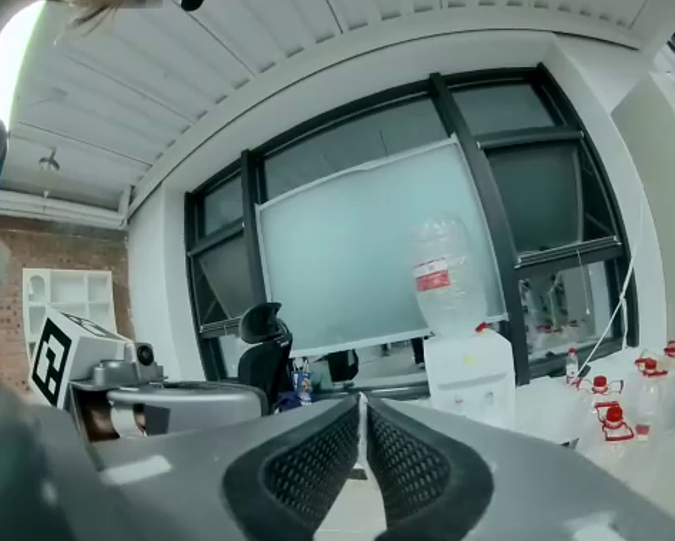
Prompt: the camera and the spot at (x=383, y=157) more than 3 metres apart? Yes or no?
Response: No

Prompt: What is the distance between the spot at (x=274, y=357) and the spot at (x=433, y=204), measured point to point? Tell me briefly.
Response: Close to 1.25 metres.

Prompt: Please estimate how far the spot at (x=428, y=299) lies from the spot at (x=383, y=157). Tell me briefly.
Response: It's about 1.11 metres.

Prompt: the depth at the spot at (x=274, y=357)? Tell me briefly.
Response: I'd say 0.94 metres.

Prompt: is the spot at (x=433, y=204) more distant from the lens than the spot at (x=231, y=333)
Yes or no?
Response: No

